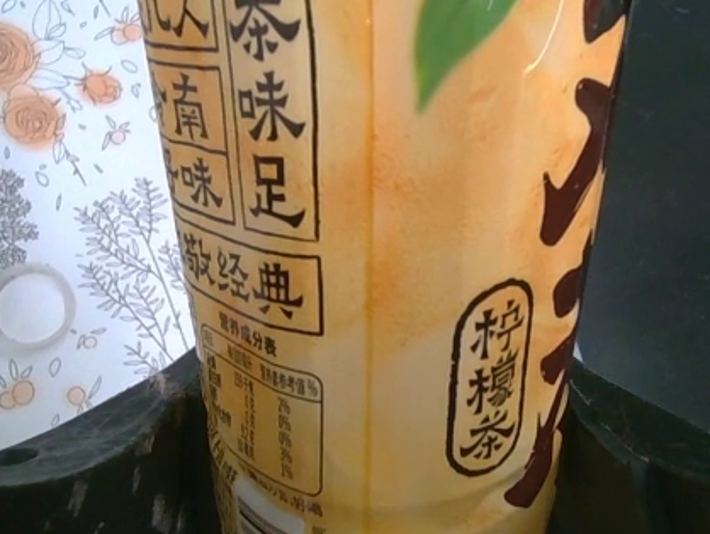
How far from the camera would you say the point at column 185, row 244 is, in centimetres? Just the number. 7.9
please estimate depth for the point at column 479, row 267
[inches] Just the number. 2.5
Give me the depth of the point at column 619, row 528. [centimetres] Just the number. 7.9
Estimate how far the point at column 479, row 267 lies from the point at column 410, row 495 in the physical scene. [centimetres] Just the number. 2.8
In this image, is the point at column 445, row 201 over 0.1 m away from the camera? no
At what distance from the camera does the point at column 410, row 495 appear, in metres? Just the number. 0.074
